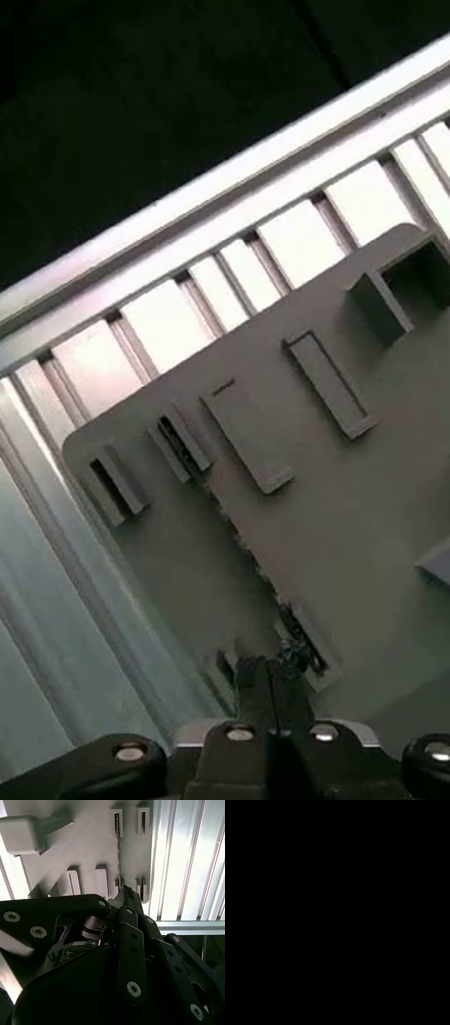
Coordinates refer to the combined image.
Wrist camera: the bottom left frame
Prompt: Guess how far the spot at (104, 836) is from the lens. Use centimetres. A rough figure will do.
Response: 28 centimetres

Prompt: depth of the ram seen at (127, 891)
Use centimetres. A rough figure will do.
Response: 15 centimetres

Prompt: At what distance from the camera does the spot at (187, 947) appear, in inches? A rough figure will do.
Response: 5 inches

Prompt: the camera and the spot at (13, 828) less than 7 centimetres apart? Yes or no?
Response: no

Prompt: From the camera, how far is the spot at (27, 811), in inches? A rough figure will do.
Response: 10 inches

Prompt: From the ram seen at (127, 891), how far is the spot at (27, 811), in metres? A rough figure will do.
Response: 0.21 metres

